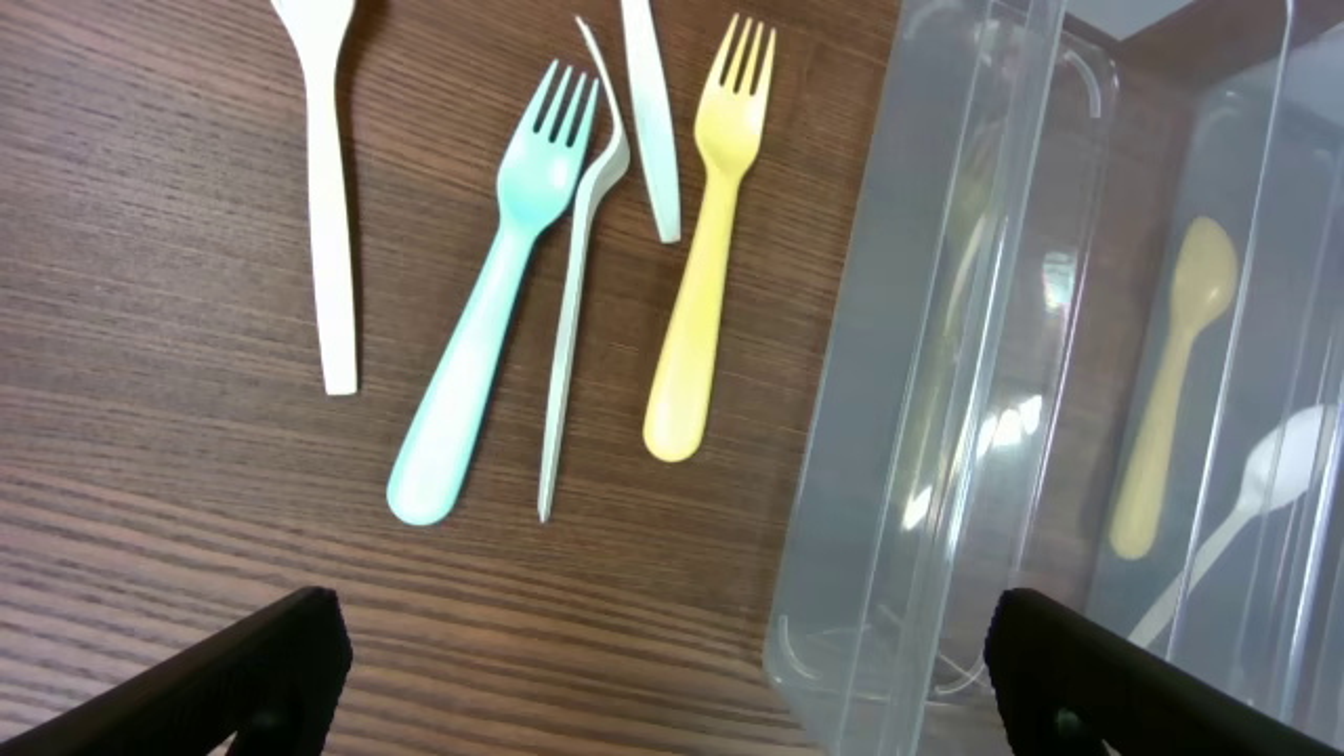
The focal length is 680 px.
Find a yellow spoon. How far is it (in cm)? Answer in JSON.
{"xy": [1206, 263], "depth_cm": 30.8}
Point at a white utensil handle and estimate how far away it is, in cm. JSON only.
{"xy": [328, 217], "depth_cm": 21.5}
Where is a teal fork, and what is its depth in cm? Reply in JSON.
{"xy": [542, 158], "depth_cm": 23.1}
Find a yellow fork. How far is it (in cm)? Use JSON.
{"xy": [729, 118], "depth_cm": 24.9}
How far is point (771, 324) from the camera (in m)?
0.260
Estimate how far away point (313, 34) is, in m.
0.209
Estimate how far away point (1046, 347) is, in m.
0.294
